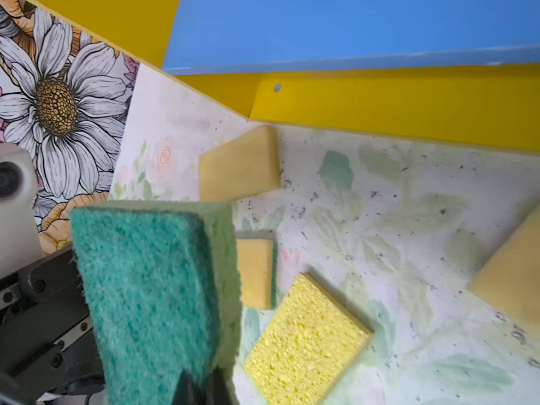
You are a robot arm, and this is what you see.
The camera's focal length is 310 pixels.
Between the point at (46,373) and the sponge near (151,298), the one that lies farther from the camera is the point at (46,373).
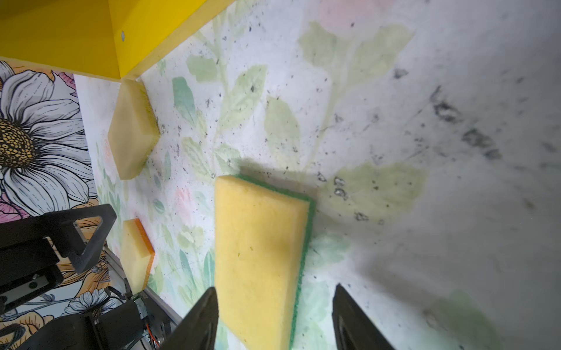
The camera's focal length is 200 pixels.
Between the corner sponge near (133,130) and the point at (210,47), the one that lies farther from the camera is the corner sponge near (133,130).
